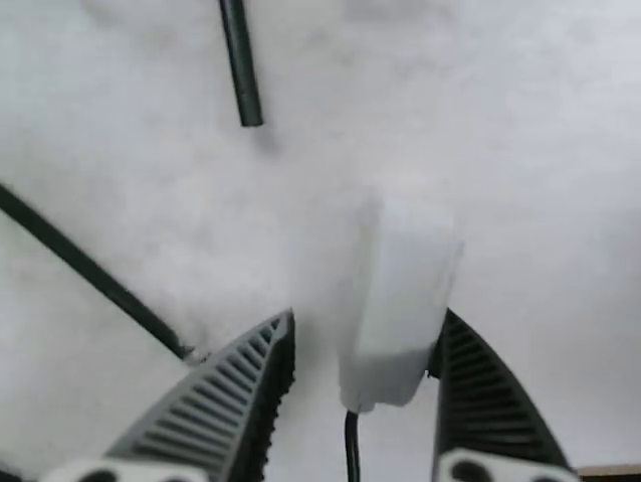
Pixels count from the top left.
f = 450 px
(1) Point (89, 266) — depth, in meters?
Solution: ~0.13 meters
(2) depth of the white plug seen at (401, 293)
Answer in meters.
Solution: ~0.11 meters
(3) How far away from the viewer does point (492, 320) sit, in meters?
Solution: ~0.14 meters
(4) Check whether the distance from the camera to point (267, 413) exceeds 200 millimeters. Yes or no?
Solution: no
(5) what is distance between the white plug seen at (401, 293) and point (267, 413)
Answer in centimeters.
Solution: ~4 centimeters
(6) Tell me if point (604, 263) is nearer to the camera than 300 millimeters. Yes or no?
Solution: yes
